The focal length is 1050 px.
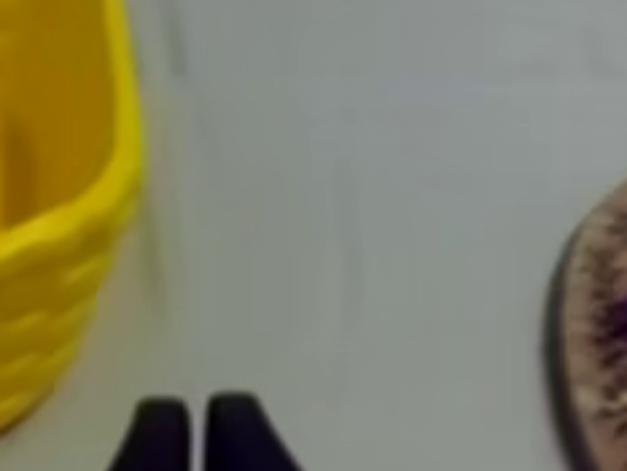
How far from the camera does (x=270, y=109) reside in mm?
538

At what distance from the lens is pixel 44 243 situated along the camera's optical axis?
0.290m

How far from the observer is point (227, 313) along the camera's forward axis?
0.437m

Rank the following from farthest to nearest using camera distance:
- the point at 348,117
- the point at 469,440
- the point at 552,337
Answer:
the point at 348,117 → the point at 552,337 → the point at 469,440

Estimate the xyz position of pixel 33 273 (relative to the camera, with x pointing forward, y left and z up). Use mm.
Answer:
(299, 82, -11)

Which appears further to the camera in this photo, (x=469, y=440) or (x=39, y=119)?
(x=39, y=119)

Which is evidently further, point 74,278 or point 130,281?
point 130,281

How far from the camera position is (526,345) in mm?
447

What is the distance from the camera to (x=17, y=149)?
0.465 meters

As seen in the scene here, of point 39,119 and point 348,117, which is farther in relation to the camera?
point 348,117

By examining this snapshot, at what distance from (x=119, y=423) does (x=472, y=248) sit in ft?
0.621

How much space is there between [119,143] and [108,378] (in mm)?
125

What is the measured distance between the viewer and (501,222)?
502 millimetres

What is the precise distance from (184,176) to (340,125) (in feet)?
0.301

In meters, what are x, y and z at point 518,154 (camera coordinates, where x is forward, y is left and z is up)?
(0.542, -0.108, 0.042)

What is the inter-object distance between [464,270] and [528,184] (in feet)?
0.254

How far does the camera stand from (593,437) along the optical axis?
0.398m

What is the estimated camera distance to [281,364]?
42.2 cm

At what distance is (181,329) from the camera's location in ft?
1.404

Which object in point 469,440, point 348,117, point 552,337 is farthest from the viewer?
point 348,117

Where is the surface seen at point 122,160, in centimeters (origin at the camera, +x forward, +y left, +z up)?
(31.2, 5.8, 2.3)

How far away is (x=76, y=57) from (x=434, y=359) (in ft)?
0.629

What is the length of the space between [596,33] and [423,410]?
32.9 centimetres
